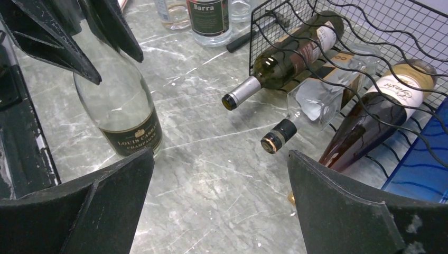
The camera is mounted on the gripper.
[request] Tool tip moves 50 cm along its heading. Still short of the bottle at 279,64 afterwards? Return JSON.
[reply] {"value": false}
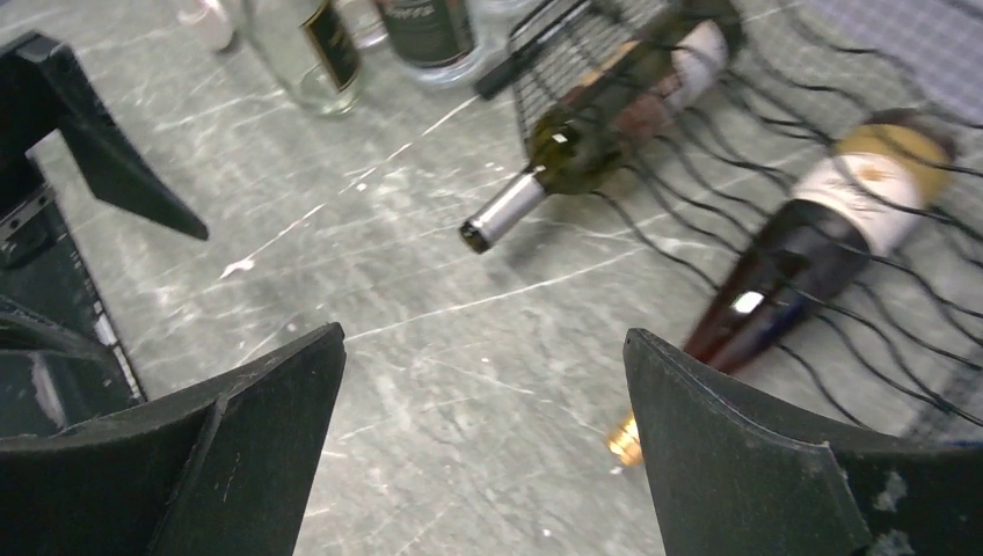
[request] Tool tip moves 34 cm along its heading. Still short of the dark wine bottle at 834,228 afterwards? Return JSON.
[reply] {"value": false}
